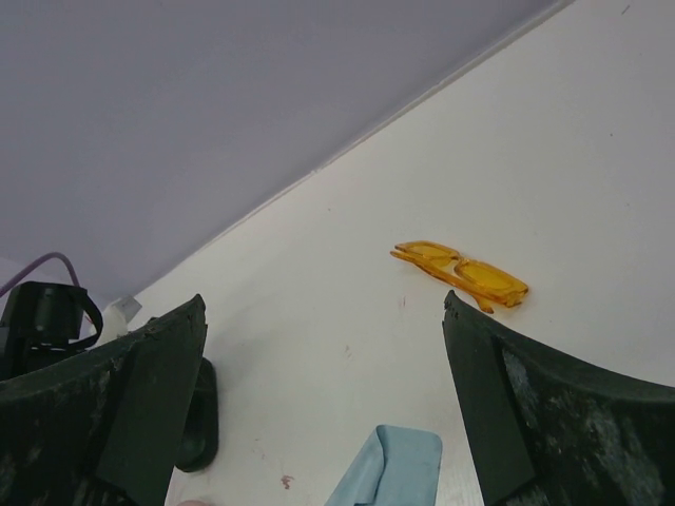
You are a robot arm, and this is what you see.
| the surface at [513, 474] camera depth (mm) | 90 |
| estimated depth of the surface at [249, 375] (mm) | 558 |
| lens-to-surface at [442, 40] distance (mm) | 582 |
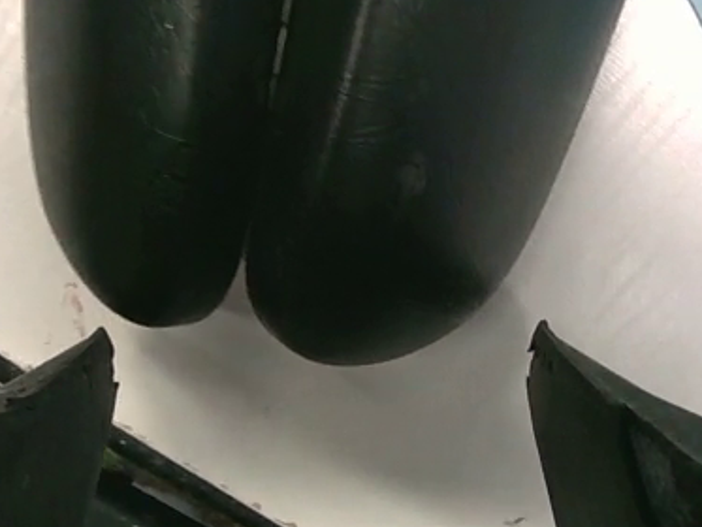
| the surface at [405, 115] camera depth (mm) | 98 |
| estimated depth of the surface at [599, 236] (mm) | 146 |
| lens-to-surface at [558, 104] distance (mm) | 111 |
